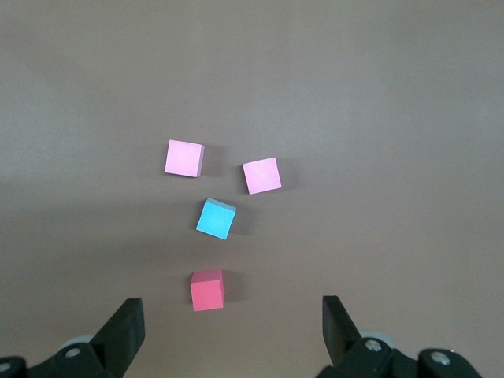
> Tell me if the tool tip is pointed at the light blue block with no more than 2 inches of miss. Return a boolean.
false
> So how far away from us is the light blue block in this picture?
around 23.0 inches
